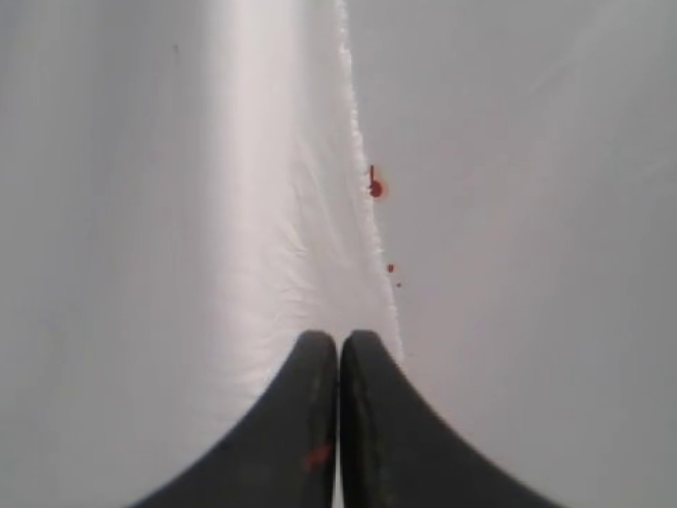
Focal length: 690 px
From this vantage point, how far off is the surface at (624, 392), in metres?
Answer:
Somewhere near 0.486 m.
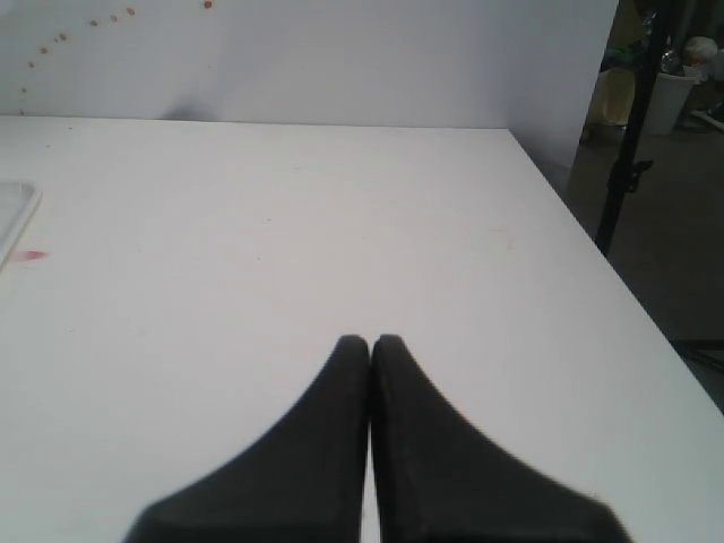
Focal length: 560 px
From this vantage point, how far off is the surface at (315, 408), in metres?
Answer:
Somewhere near 0.085 m.
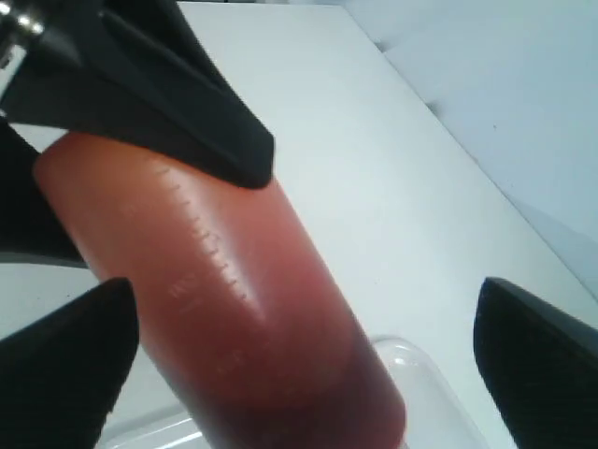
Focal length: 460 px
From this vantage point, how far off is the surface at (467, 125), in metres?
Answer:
Somewhere near 0.589 m.
